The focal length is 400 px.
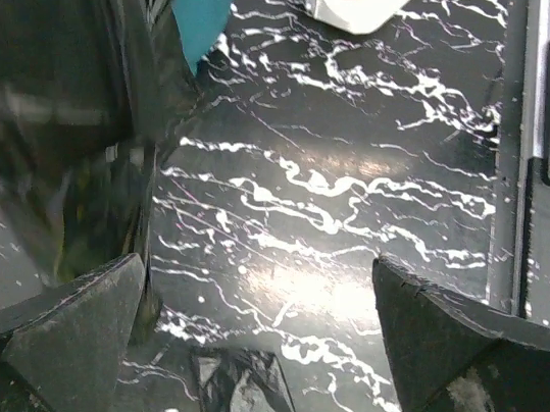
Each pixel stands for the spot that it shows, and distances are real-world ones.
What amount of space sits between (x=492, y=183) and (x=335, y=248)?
0.664ft

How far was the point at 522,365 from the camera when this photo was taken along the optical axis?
0.066m

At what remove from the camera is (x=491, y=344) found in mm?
75

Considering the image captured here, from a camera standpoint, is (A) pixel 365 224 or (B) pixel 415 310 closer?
(B) pixel 415 310

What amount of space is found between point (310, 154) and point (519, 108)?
276mm

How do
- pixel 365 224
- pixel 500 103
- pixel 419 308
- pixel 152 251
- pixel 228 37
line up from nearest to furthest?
pixel 419 308
pixel 152 251
pixel 365 224
pixel 228 37
pixel 500 103

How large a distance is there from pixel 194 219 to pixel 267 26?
0.246m

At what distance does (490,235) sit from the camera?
441 mm

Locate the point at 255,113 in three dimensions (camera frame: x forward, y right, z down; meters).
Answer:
(0.437, -0.021, -0.101)

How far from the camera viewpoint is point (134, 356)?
358 mm

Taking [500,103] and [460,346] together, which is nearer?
[460,346]

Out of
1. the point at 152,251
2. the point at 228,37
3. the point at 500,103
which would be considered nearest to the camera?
the point at 152,251

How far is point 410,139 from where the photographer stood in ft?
1.497

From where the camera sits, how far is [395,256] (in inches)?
16.46

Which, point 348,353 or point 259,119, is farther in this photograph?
point 259,119

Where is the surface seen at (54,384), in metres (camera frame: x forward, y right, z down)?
(0.084, -0.048, 0.039)

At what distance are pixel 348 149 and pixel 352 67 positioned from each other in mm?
103

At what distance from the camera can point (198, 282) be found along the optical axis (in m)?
0.383

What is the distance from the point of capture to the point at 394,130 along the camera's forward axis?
0.456 meters

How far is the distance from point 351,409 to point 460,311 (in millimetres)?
328

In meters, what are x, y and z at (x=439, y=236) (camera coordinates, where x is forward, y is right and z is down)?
(0.431, 0.176, 0.032)

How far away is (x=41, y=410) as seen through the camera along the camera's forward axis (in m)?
0.079

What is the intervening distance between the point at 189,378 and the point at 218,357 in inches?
1.30
